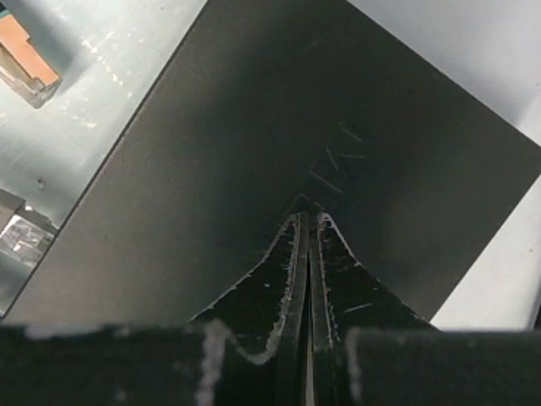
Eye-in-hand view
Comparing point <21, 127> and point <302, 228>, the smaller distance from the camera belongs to point <302, 228>.
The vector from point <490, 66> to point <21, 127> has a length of 159 millimetres.
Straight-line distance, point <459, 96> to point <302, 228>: 74 millimetres.
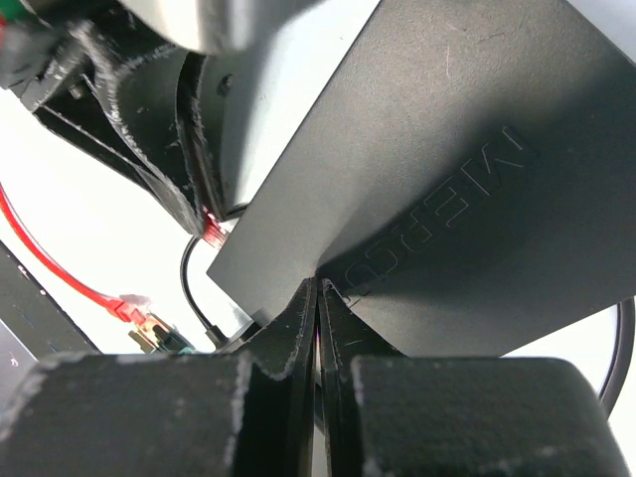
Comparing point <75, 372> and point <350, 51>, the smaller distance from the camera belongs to point <75, 372>.
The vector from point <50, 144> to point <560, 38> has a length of 284 millimetres.
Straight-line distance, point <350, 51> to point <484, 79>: 39 millimetres.
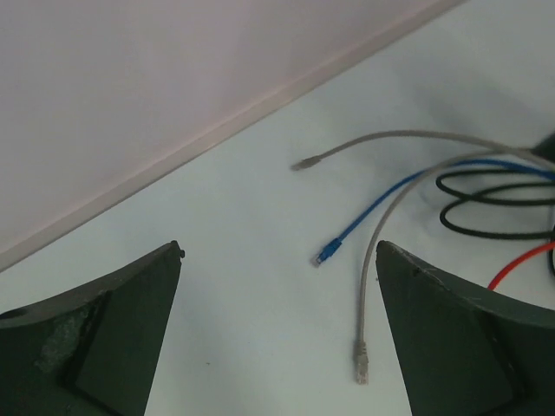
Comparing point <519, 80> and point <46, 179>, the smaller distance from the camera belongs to point <46, 179>.
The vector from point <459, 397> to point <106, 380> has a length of 90 millimetres.
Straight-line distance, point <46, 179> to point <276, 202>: 265 millimetres.
